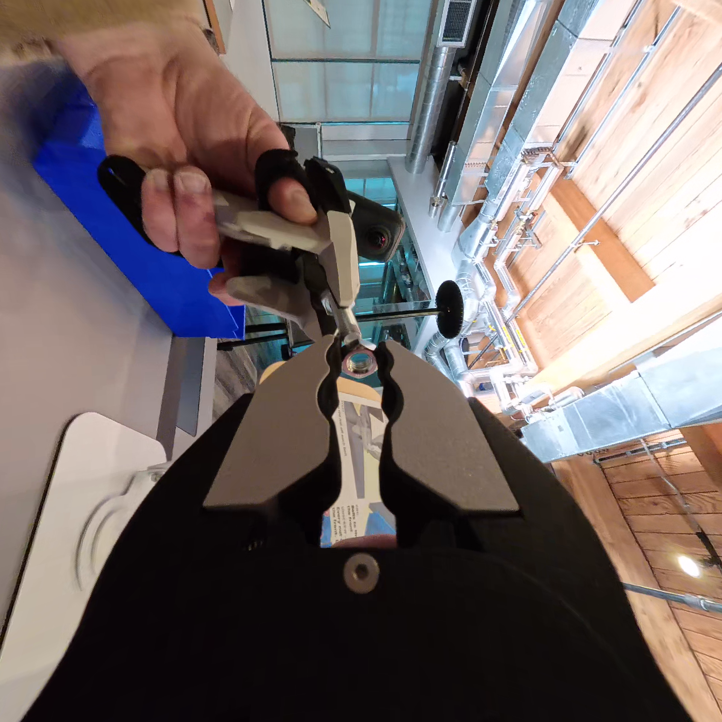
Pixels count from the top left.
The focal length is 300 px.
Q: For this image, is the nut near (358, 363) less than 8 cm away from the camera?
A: No
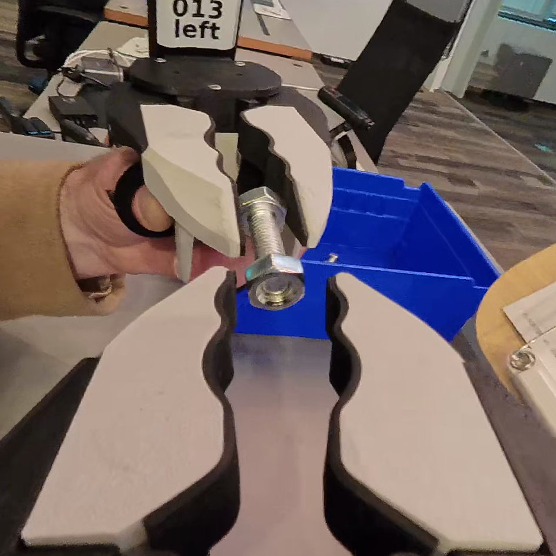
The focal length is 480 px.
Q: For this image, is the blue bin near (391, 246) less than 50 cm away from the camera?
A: No
